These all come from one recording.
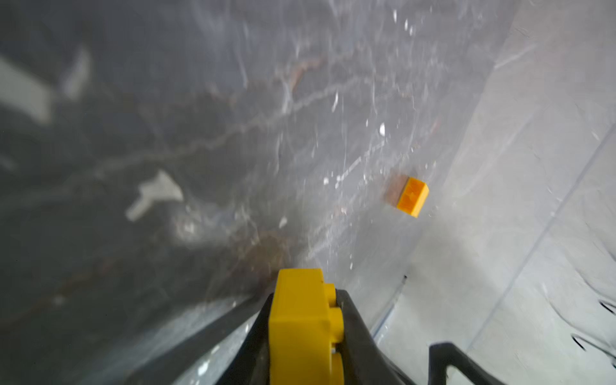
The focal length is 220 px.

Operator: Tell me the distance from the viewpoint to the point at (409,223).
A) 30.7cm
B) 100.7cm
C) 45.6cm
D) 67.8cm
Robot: A
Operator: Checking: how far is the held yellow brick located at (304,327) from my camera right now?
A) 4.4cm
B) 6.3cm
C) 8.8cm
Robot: B
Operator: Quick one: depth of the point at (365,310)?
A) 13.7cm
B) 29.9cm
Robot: B
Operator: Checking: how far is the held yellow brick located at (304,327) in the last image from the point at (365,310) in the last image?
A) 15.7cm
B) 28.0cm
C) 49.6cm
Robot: B
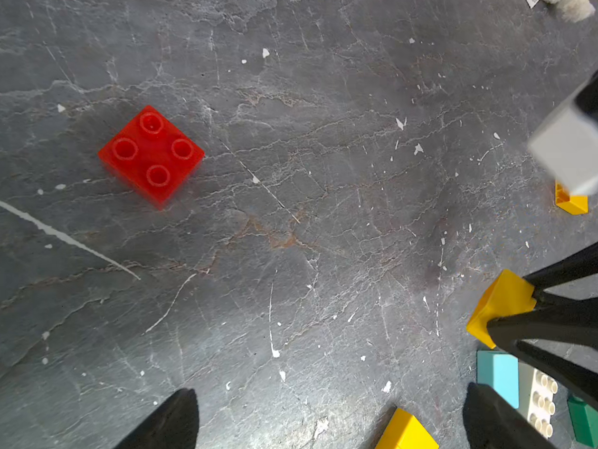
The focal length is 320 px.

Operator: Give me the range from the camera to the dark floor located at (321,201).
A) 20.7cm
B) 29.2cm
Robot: A
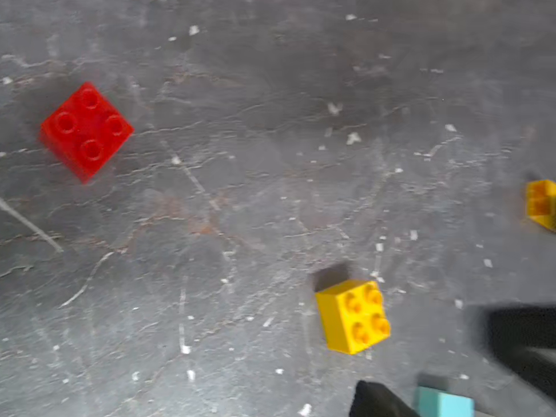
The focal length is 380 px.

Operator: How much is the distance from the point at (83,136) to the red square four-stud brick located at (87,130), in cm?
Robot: 0.3cm
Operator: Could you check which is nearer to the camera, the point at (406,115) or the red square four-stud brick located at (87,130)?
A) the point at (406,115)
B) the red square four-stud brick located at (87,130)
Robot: B
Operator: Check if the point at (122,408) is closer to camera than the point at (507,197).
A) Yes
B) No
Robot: A
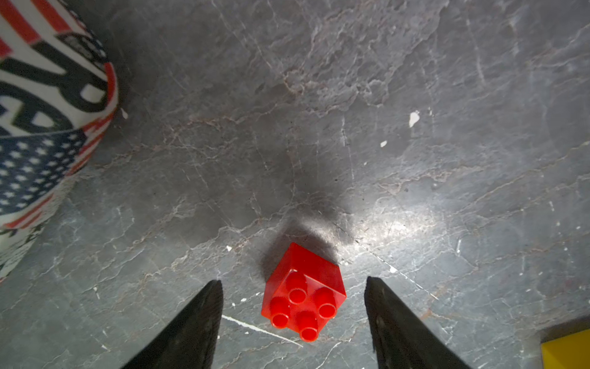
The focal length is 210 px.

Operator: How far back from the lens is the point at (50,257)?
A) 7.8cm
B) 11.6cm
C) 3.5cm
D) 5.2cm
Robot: B
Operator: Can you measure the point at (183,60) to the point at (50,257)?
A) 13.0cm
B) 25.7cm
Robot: A
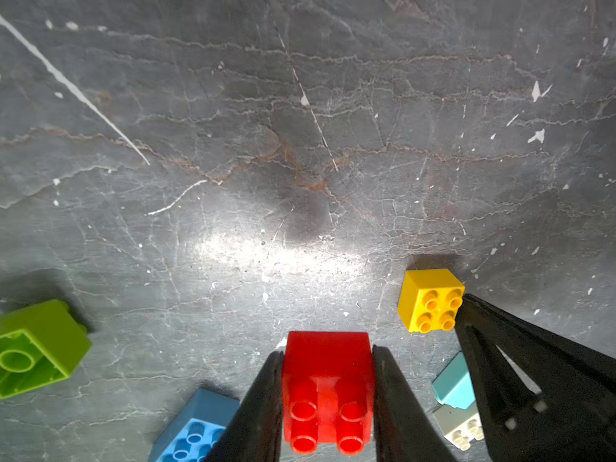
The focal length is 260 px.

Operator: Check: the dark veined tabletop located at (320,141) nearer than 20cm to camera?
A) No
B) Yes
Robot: B
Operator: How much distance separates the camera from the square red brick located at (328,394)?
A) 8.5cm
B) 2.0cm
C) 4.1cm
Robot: A
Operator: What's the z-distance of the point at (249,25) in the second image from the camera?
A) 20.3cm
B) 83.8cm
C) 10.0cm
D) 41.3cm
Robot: A
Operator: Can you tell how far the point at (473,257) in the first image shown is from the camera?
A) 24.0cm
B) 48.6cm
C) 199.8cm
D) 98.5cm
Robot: B
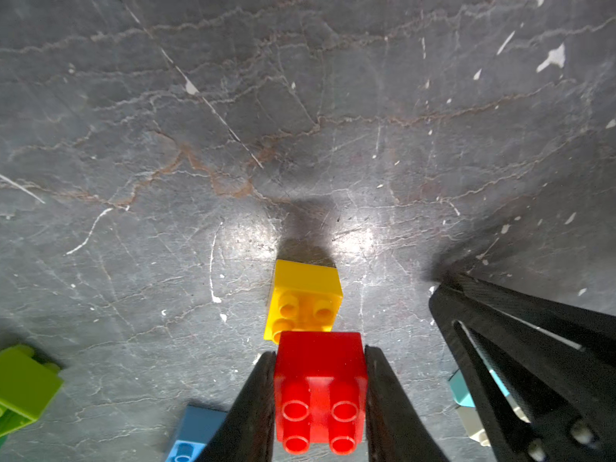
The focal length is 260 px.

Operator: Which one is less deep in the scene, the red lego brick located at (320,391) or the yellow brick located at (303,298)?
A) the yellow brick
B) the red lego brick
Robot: B
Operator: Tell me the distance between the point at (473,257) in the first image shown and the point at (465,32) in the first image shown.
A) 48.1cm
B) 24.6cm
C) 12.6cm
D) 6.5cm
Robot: A
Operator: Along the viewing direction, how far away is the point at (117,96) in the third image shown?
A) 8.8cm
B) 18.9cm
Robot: B
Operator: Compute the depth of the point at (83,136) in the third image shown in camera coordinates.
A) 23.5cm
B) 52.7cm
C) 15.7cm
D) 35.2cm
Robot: C
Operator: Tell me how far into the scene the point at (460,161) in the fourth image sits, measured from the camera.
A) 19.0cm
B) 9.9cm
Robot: B
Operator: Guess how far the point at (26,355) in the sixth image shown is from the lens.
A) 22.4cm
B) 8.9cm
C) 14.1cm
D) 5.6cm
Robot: C
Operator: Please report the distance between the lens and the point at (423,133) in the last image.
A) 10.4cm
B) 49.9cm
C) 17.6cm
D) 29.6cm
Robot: A
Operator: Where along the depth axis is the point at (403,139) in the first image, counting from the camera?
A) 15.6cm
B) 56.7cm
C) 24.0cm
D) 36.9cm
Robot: A
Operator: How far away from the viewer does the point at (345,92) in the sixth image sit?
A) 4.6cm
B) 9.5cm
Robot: B
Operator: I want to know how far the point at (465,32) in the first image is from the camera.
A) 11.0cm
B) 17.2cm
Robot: B
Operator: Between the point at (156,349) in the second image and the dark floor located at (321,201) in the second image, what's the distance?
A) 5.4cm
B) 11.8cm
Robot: B
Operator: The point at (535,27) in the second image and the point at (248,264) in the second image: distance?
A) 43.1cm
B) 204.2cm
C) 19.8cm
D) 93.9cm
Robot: A
